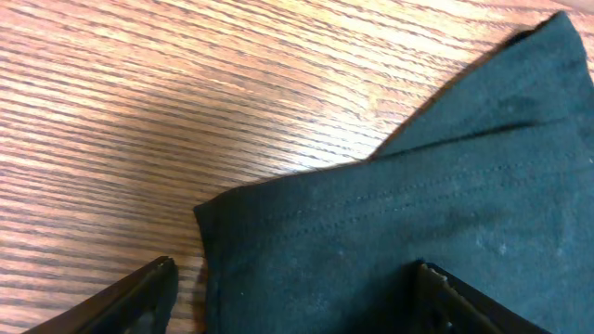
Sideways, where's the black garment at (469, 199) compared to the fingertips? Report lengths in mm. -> Approximately 63 mm to the right.
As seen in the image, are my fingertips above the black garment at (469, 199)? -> No.
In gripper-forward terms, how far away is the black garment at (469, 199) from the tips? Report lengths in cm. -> The black garment at (469, 199) is 2.2 cm ahead.
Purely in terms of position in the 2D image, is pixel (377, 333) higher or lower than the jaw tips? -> In the 2D image, pixel (377, 333) appears lower than the jaw tips.
